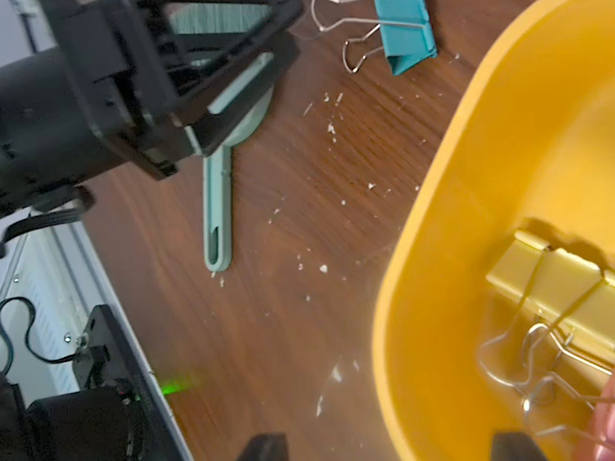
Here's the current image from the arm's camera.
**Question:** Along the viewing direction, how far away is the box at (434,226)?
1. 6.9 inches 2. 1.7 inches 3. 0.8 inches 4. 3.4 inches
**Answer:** 1. 6.9 inches

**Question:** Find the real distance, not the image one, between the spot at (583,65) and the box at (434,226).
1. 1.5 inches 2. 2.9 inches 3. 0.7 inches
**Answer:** 2. 2.9 inches

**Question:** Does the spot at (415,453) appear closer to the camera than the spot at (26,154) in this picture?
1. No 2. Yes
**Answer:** 2. Yes

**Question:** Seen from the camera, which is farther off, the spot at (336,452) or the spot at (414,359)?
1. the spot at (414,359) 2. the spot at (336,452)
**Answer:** 2. the spot at (336,452)

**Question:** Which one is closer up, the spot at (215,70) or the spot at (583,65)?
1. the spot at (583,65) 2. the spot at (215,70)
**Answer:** 1. the spot at (583,65)

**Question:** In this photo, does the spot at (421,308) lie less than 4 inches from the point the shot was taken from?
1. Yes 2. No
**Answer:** 2. No

